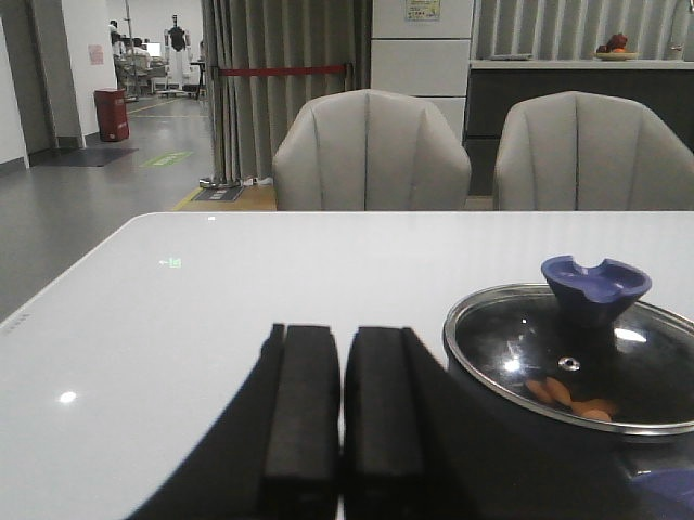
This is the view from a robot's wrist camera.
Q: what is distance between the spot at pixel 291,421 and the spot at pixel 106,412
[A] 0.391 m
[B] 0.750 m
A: A
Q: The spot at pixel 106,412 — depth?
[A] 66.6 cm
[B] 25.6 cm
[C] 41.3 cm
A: C
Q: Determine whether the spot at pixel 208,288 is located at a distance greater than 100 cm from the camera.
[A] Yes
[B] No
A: B
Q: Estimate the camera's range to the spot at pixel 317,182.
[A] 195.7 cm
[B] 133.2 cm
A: B
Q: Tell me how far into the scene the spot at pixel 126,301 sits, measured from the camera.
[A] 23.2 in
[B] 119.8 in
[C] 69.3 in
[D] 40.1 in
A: A
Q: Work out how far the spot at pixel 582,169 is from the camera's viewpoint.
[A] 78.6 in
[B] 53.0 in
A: B
